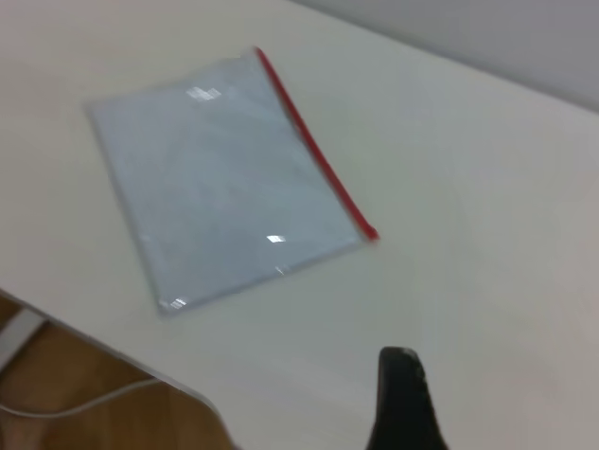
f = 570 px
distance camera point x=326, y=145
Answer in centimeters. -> 68.9 cm.
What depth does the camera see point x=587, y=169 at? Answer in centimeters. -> 69.5 cm.
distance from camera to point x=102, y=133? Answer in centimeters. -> 67.3 cm.
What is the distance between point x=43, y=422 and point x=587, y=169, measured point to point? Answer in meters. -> 1.164 m.
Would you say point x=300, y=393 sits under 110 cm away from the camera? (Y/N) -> Y.
